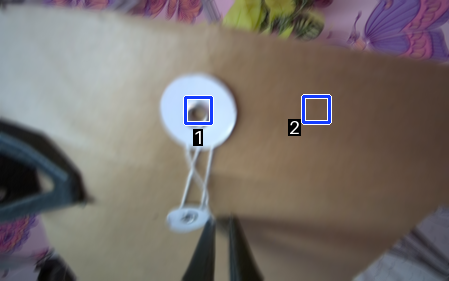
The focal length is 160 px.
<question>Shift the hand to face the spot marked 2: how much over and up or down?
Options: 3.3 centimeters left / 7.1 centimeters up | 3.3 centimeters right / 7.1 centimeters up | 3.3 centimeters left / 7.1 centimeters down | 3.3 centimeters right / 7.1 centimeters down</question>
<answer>3.3 centimeters right / 7.1 centimeters up</answer>
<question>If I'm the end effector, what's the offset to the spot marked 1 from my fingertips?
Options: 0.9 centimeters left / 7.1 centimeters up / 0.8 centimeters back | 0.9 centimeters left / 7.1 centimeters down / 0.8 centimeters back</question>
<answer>0.9 centimeters left / 7.1 centimeters up / 0.8 centimeters back</answer>
